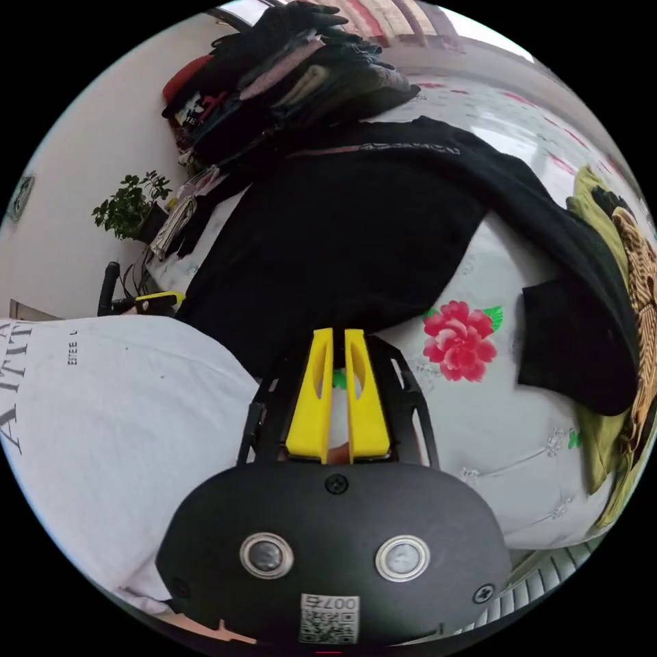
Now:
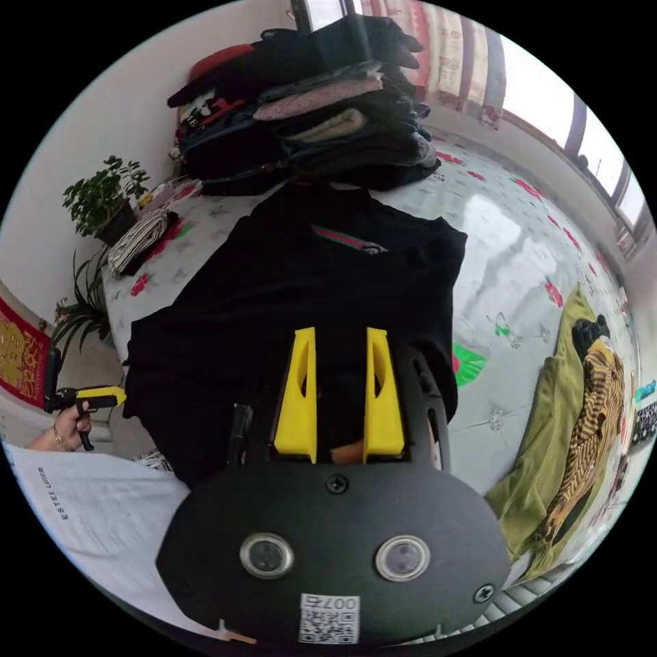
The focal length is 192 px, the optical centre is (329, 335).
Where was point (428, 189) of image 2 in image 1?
[412, 107]
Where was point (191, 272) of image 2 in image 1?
[225, 219]
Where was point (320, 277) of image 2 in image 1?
[325, 174]
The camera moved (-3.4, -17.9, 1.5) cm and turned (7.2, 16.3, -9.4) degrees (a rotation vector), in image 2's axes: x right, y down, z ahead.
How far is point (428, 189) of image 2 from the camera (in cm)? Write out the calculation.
In image 1: (412, 107)
Lens distortion: too large to triangulate
Depth by eye ≈ 42.3 cm
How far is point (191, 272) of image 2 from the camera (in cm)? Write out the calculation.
In image 1: (225, 219)
Lens distortion: too large to triangulate
Depth by eye ≈ 37.0 cm
